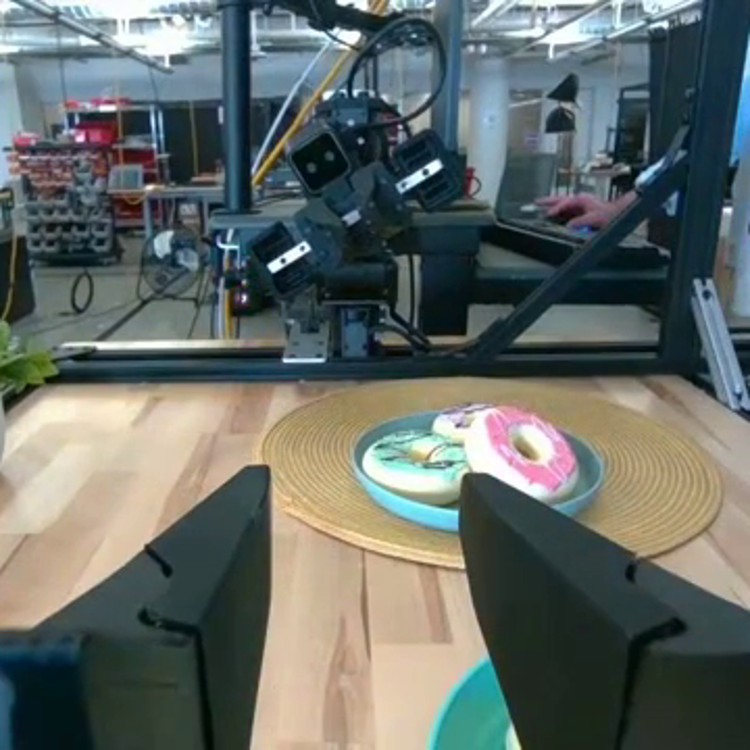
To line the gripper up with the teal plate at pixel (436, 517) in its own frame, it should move 6.0cm right and 15.1cm down.
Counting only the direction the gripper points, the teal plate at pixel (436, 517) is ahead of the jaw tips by 24.3cm.
